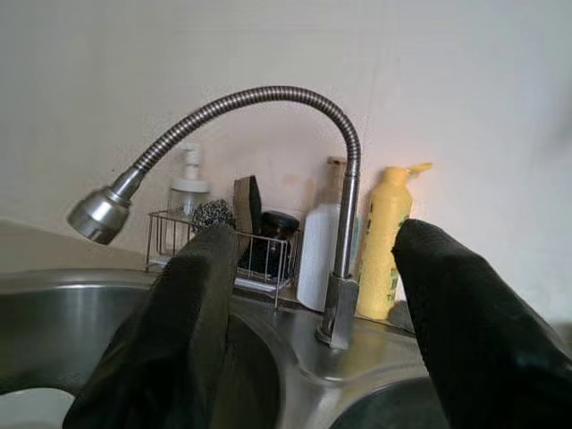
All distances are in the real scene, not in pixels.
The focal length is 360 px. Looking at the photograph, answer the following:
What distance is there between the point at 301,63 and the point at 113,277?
38.9cm

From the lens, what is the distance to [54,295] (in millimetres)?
445

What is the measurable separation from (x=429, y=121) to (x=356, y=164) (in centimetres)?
15.2

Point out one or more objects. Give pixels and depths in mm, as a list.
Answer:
- faucet (348, 214): 369 mm

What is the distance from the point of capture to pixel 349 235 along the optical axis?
37.2 cm

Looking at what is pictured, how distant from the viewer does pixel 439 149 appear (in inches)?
17.44

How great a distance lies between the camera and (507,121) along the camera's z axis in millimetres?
418

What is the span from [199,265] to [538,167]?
1.522ft

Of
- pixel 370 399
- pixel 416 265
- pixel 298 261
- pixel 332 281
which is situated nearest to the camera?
pixel 416 265

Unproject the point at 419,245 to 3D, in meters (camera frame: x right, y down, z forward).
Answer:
(0.033, 0.009, 0.089)

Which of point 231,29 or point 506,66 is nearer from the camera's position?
point 506,66

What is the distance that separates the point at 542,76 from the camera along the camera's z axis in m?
0.404

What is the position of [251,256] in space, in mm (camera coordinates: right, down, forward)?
(-42, 59, 463)

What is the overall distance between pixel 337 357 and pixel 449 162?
0.875ft

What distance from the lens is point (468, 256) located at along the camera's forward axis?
0.074 m

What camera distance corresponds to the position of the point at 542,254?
416mm

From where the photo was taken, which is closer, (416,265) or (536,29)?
(416,265)

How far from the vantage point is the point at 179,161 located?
558 millimetres
